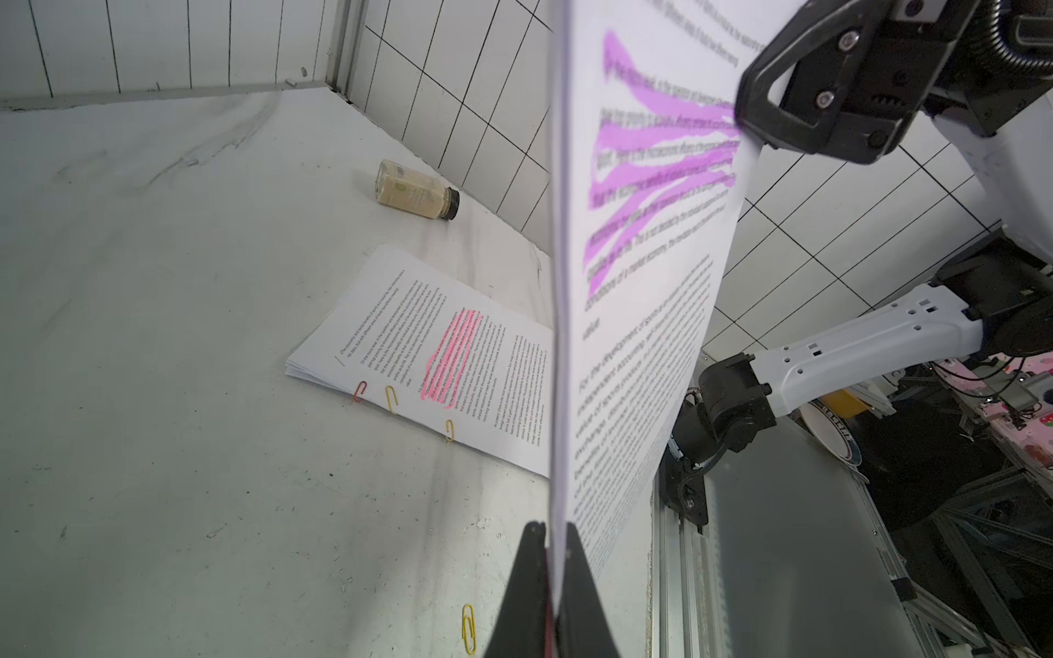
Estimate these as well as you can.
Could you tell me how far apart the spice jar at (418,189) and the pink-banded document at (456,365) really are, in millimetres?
253 millimetres
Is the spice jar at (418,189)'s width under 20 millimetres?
No.
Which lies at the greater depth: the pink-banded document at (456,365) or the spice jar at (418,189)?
I think the spice jar.
